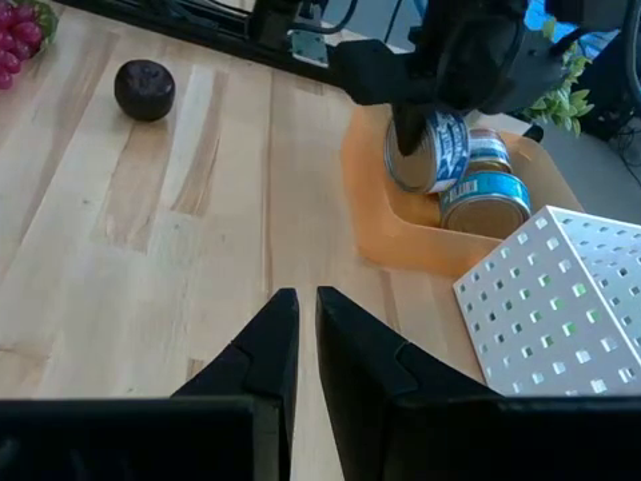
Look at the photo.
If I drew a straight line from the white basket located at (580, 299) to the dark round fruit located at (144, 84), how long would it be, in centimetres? Estimated: 39.0 centimetres.
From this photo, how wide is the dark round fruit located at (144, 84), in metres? Probably around 0.053 metres.
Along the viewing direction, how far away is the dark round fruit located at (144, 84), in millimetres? Roughly 398 millimetres.
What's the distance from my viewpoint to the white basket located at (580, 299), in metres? 0.296 metres or so.
